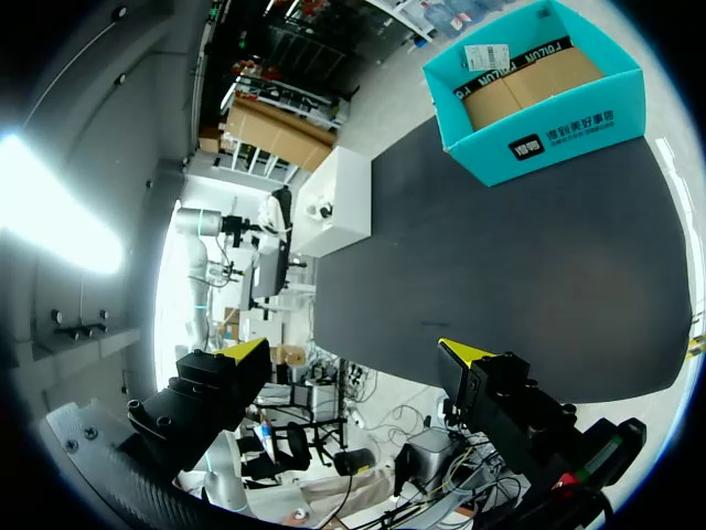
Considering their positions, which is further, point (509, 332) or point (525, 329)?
point (509, 332)

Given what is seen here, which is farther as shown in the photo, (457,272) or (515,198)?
(457,272)

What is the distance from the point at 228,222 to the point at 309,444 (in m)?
2.388

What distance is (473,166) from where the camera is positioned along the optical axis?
34.8 cm

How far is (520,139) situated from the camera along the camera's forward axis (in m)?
0.255

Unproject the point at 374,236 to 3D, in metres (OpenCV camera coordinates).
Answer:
(0.061, -0.073, 0.723)

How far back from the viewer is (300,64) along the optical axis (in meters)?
3.243

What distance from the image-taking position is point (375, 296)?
0.669m

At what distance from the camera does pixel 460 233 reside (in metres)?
0.460

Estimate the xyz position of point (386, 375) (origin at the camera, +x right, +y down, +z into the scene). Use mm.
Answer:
(238, 865, 1591)

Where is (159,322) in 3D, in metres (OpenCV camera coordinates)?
(-3.804, 1.217, 3.245)

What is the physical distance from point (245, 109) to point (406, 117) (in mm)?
2334

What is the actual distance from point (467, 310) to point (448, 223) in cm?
19.7

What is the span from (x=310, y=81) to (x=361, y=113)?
117.4 centimetres

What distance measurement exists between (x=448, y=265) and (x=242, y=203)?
5135mm

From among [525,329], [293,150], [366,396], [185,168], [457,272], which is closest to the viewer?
[525,329]

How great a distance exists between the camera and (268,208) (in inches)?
25.41

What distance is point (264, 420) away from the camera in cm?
168.8

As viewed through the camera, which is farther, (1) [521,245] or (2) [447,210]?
(2) [447,210]

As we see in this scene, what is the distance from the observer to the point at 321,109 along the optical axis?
3086mm

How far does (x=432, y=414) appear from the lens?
1.075m

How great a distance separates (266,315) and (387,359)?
11.631 feet

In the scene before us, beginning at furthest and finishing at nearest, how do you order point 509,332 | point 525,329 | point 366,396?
1. point 366,396
2. point 509,332
3. point 525,329
